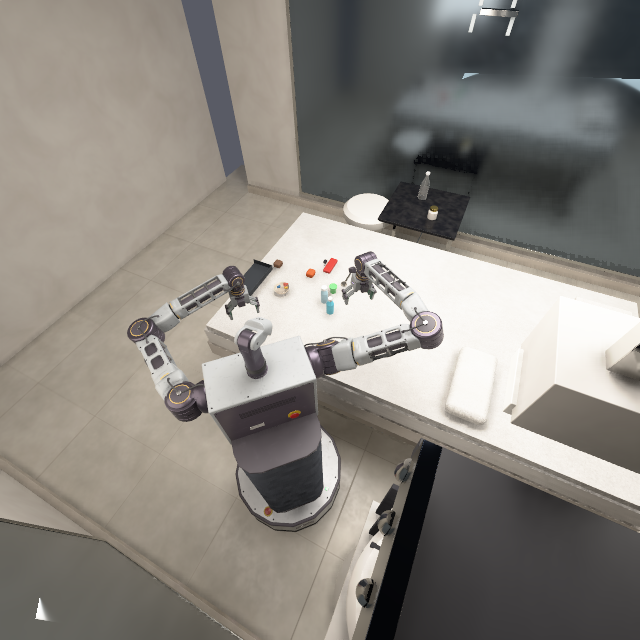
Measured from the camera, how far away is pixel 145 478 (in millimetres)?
2106

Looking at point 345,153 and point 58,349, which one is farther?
point 345,153

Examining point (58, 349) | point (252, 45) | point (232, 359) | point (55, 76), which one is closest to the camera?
point (232, 359)

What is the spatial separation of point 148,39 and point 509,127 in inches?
118.46

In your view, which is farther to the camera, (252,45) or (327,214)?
(327,214)

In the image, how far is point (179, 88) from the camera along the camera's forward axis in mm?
3237

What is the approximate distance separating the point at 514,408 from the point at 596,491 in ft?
3.79

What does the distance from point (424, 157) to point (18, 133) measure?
300.6cm

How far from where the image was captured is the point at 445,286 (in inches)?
80.02

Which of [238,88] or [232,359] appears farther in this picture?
[238,88]

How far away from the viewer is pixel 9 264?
2457 mm

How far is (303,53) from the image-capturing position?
9.003ft

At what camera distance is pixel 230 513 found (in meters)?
1.98

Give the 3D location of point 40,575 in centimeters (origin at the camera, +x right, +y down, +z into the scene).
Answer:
(-81.8, 74.8, 98.4)

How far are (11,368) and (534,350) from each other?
3.46 m

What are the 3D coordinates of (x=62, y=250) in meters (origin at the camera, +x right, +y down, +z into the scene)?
(-2.114, -0.571, 2.759)

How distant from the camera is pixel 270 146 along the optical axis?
3.54 meters

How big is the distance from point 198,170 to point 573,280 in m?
4.00

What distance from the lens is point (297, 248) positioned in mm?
2276

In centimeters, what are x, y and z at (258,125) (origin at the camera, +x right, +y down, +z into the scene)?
(-62.7, -198.4, 342.9)

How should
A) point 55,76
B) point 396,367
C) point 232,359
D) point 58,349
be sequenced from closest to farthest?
point 232,359
point 396,367
point 55,76
point 58,349

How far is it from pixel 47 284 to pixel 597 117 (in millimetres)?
4240

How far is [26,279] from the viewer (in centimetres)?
259.0
